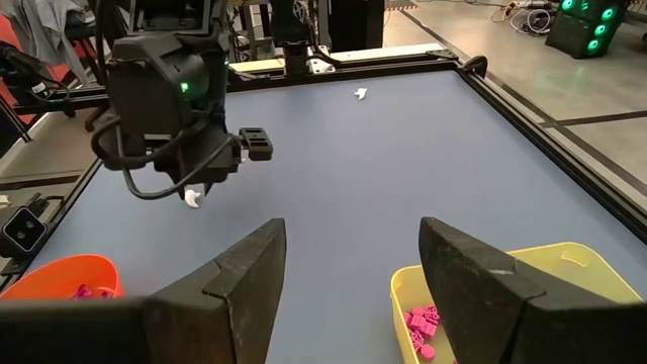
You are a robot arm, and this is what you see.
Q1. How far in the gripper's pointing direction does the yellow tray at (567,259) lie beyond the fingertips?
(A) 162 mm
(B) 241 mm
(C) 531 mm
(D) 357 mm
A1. (A)

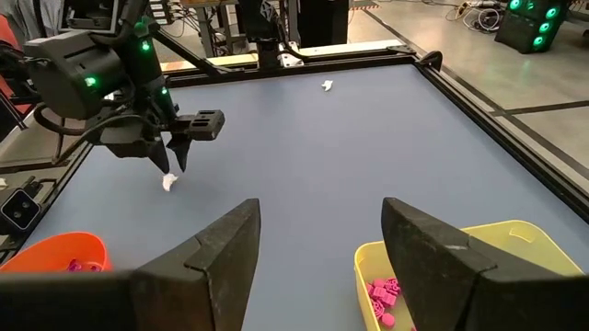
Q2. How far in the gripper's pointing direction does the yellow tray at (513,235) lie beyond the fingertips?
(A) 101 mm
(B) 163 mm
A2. (B)

